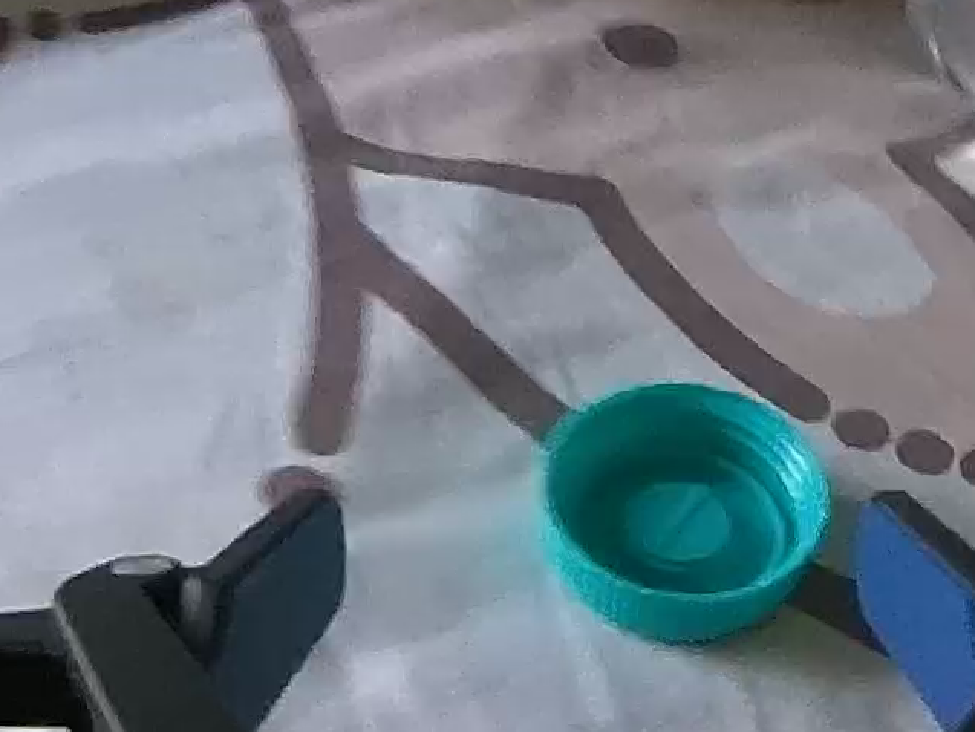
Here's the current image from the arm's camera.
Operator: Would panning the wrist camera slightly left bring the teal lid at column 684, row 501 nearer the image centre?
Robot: no
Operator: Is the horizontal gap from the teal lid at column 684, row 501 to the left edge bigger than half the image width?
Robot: yes
